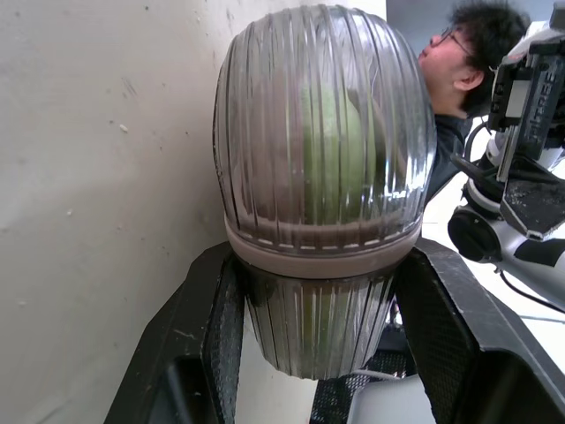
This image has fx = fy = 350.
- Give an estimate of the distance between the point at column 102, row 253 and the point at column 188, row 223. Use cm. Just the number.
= 2.6
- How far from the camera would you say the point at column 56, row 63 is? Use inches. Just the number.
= 2.6
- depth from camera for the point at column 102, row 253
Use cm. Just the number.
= 7.5
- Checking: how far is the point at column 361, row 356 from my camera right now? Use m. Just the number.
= 0.100
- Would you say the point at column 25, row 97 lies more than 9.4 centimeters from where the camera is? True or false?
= False
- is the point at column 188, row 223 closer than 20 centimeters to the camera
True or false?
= True
